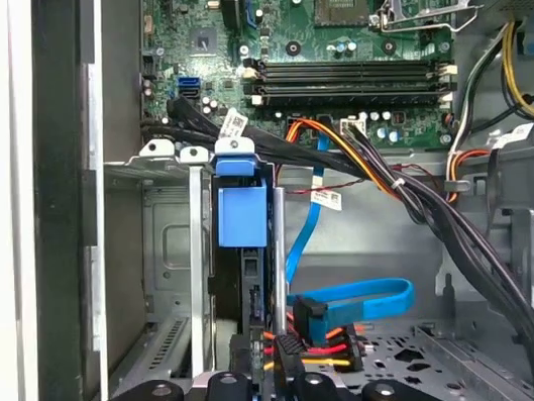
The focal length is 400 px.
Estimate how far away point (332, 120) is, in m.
0.310
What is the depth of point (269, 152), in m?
0.258
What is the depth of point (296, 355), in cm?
14.3
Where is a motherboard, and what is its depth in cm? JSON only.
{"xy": [265, 34], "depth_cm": 31.7}
